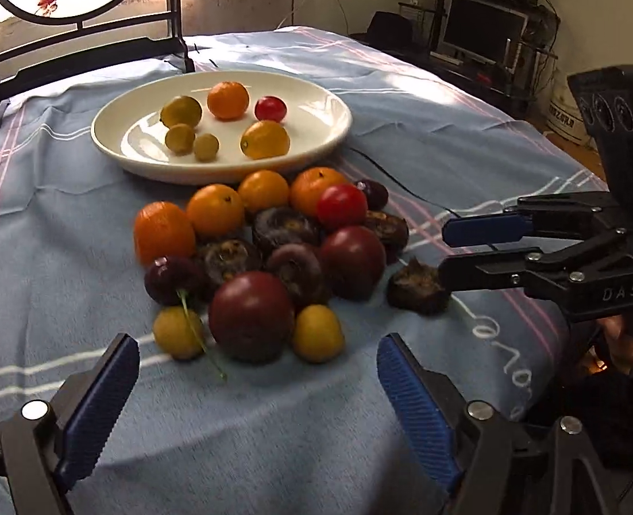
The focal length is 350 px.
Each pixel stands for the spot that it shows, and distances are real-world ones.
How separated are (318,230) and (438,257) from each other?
8.9 centimetres

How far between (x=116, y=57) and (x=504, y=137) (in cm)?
62.9

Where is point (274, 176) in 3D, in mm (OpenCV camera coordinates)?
(-28, -56, 237)

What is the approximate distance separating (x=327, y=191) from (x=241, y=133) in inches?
6.50

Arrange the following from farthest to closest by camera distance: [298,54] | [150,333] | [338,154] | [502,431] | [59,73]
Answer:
[298,54], [59,73], [338,154], [150,333], [502,431]

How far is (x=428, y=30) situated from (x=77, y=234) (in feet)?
6.17

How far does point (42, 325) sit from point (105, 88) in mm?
461

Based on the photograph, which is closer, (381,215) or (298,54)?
(381,215)

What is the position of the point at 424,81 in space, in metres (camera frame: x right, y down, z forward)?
(0.208, -0.312, 0.565)

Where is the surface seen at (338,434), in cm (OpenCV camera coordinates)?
(1.1, 7.2, 13.2)

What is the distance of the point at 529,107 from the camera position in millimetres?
1252

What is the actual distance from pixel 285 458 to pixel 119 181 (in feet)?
0.82

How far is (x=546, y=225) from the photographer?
0.19 m

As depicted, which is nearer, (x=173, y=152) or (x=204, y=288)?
(x=204, y=288)

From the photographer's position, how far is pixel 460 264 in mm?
163

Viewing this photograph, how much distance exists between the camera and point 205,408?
0.14 metres

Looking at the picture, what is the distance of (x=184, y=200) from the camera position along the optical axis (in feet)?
0.82

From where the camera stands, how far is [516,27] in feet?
3.64

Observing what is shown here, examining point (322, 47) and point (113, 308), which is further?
point (322, 47)

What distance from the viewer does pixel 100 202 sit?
23.7 centimetres

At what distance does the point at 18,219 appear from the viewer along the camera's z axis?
211mm

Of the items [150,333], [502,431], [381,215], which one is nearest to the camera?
[502,431]

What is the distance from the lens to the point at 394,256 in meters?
0.23
